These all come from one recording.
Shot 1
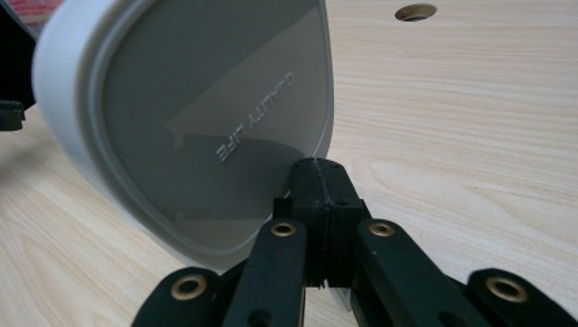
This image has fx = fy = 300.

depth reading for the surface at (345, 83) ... 31cm
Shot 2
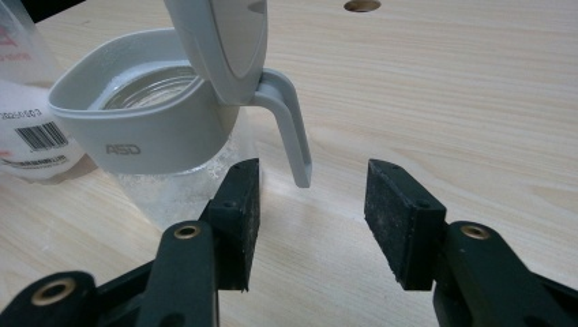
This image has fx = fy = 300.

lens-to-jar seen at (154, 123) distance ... 12cm
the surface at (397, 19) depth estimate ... 36cm
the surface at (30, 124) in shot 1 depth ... 45cm
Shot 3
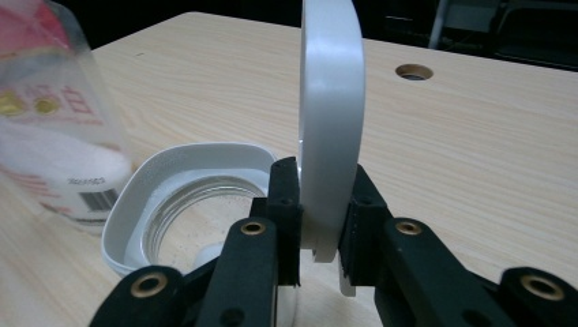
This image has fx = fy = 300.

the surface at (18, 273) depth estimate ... 23cm
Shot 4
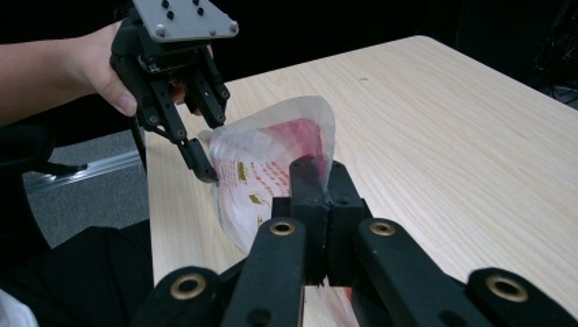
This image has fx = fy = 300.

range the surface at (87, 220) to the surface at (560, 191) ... 133cm
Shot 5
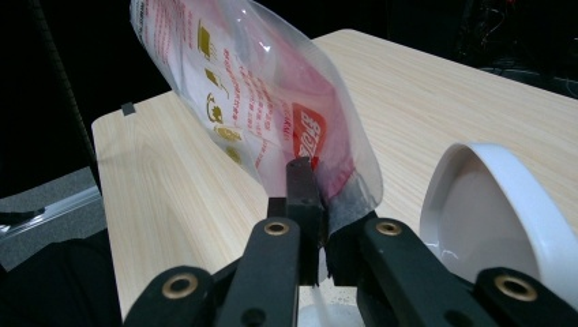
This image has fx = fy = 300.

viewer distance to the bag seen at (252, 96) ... 16cm
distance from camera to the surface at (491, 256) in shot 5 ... 11cm
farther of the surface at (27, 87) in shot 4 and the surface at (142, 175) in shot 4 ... The surface at (142, 175) in shot 4
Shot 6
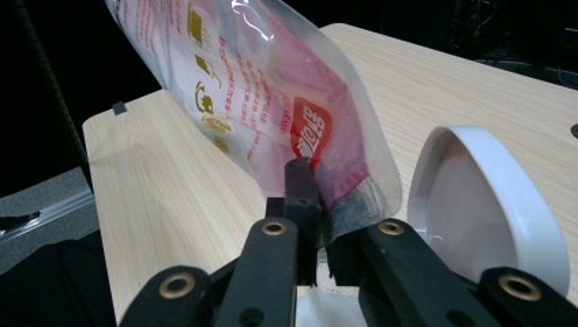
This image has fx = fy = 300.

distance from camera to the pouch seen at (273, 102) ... 14cm
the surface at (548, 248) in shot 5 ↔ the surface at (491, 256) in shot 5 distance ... 4cm
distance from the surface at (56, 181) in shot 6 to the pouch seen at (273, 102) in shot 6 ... 162cm
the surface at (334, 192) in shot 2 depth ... 20cm
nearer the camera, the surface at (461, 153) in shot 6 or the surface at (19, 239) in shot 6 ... The surface at (461, 153) in shot 6
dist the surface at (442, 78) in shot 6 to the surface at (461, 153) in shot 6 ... 41cm
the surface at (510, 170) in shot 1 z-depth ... 20cm
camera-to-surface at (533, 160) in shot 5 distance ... 33cm
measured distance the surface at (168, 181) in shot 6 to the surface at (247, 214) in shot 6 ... 13cm
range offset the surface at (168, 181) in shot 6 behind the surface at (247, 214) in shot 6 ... 6cm
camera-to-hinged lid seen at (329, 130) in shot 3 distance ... 7cm
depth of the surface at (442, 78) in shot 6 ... 47cm
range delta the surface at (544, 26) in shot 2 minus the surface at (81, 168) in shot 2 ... 6cm
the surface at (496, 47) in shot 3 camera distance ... 92cm
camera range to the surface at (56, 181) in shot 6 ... 136cm
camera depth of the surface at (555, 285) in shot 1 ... 15cm
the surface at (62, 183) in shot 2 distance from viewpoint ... 24cm
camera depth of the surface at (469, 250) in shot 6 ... 12cm
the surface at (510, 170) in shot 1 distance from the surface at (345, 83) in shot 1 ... 17cm
